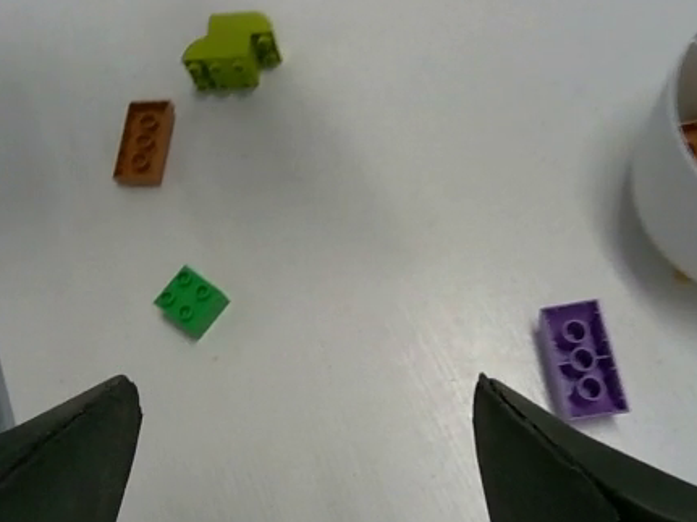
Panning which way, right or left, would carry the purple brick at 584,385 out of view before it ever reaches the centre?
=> left
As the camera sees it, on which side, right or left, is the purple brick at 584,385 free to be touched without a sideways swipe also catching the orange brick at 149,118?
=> right
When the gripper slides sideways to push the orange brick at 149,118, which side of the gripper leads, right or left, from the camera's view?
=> left
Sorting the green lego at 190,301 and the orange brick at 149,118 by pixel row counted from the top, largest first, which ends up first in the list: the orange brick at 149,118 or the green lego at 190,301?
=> the green lego
